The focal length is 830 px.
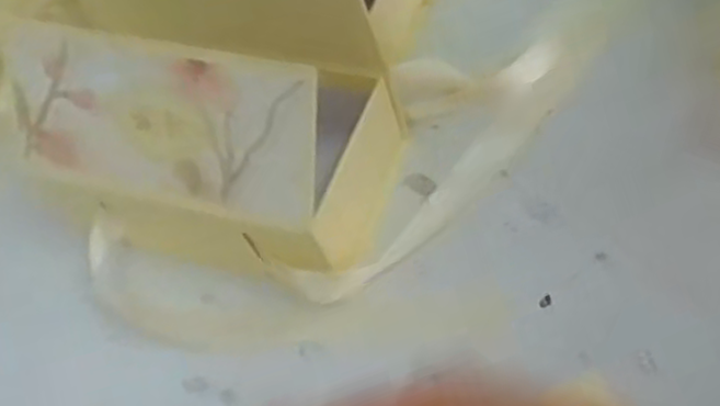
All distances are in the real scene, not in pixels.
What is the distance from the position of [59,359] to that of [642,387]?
0.292 m

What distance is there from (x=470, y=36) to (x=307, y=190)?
178 mm

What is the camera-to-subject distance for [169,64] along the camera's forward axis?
39.0 cm

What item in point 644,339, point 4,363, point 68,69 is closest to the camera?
point 644,339

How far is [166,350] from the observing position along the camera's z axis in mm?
443

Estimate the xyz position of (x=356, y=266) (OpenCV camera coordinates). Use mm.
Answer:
(0, 33, 439)

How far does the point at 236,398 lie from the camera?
41.9cm

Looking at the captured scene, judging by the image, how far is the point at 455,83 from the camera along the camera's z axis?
0.484 meters

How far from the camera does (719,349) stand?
36.6 centimetres

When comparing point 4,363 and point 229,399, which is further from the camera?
point 4,363

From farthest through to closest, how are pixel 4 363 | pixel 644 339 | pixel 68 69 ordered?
pixel 4 363 → pixel 68 69 → pixel 644 339

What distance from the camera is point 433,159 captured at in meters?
0.464

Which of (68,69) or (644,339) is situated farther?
(68,69)

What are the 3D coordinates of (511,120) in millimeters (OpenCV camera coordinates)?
(87, -48, 466)

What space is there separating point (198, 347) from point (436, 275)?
0.123 meters

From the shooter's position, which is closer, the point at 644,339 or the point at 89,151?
the point at 644,339

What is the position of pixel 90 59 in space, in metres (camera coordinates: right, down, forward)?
(-0.120, -0.066, 0.412)

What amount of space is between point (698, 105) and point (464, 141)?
0.134 m

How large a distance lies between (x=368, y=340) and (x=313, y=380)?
0.032m

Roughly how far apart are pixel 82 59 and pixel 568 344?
26.3 centimetres

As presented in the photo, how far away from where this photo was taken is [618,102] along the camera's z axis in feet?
1.497

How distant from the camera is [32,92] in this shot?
0.429m

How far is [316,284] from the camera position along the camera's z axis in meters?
0.438
